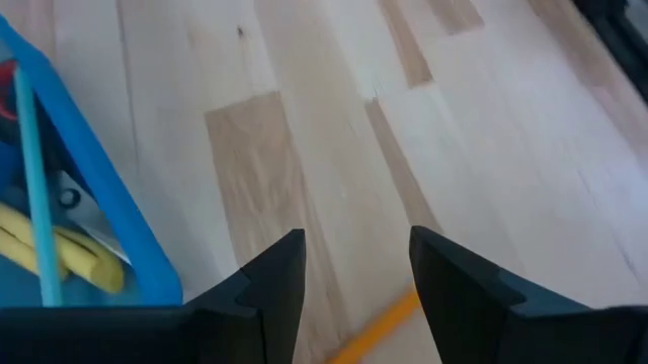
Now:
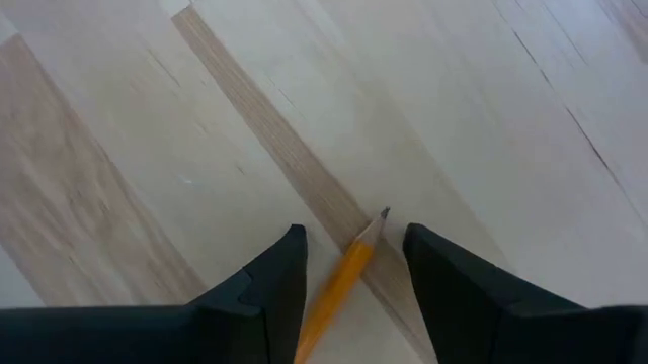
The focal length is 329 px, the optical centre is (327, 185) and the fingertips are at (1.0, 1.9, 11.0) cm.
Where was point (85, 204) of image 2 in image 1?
[278, 189]
